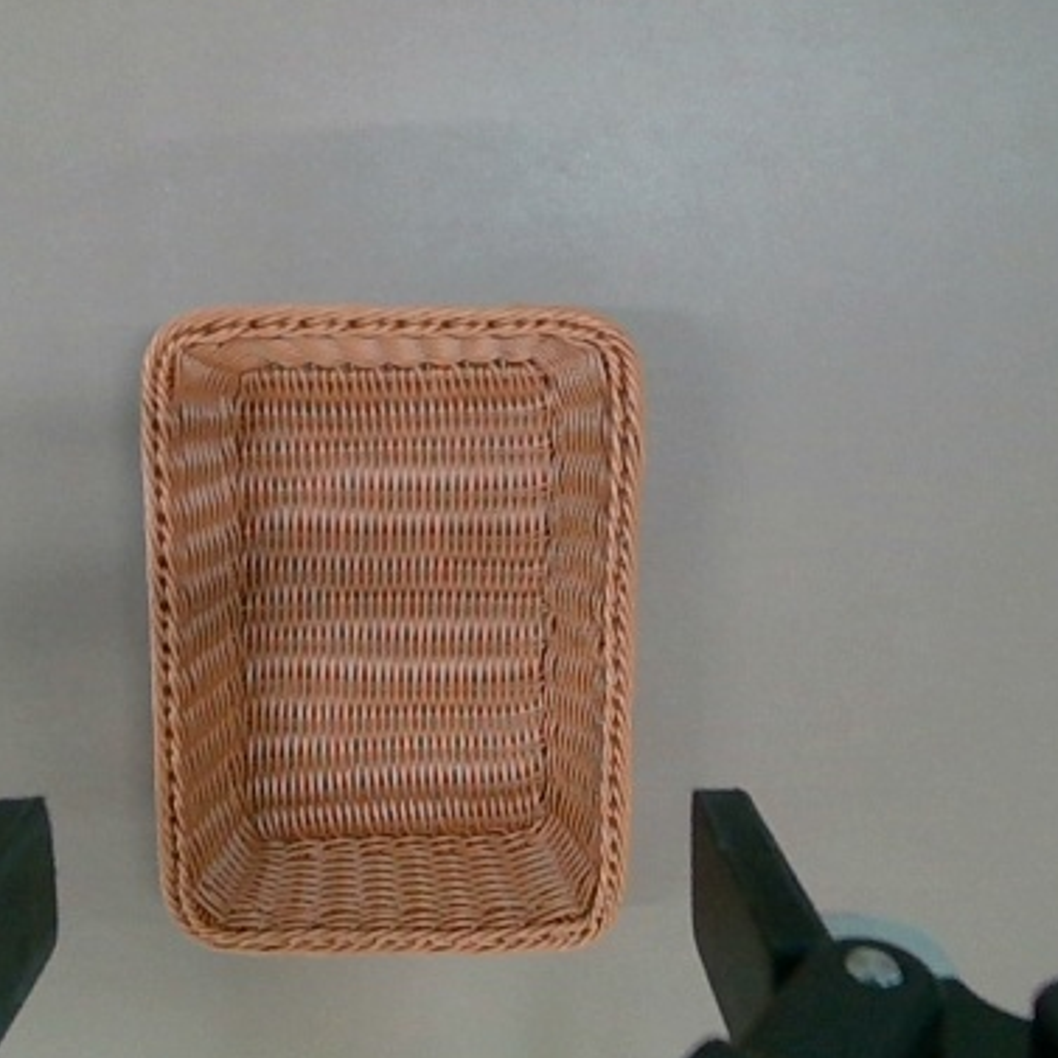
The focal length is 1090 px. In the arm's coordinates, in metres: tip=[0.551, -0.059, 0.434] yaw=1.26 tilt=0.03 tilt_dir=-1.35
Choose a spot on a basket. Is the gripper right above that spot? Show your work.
Basket: pixel (391, 495)
Where the gripper would land: (438, 423)
Gap right in the picture: about -0.025 m
Gap up in the picture: about -0.039 m
Picture right, in the arm's axes = (cos(yaw), sin(yaw)) = (cos(1.26), sin(1.26)) = (0.306, 0.952)
Picture up, in the arm's axes = (-sin(yaw), cos(yaw)) = (-0.952, 0.306)
Move = gap right * picture right + gap up * picture up = -0.025 * (0.306, 0.952) + (-0.039) * (-0.952, 0.306) = (0.029, -0.036) m
Goal = tip + move = (0.551, -0.059) + (0.029, -0.036) = (0.580, -0.095) m
Distance to move = sqrt(0.029^2 + (-0.036)^2) = 0.046 m
Lined up (within 0.02 m)? 0.046 >= 0.02, so no
